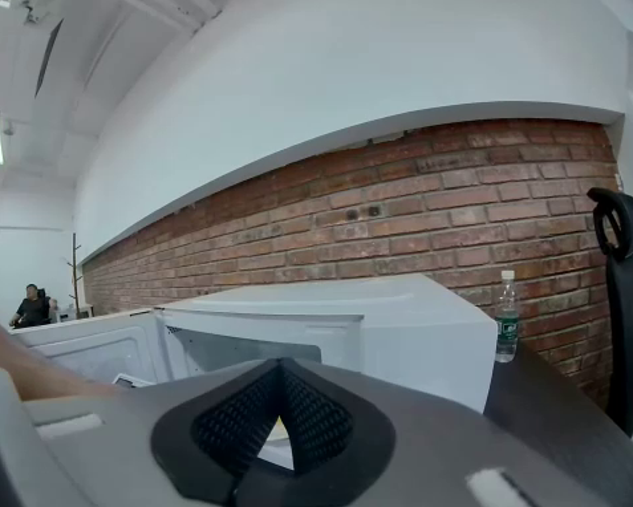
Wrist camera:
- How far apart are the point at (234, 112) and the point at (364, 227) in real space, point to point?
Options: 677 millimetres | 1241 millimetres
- 677 millimetres
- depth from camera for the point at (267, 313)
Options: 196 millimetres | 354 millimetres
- 196 millimetres
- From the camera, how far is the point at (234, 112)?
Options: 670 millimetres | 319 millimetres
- 670 millimetres
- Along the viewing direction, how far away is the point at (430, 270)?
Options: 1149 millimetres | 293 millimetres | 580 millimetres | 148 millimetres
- 580 millimetres
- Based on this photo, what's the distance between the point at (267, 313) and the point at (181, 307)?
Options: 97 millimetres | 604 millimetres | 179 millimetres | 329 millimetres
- 179 millimetres
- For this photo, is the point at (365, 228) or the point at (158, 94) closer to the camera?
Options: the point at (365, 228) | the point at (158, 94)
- the point at (365, 228)
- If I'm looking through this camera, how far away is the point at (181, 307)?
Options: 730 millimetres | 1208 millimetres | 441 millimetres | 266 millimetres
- 266 millimetres
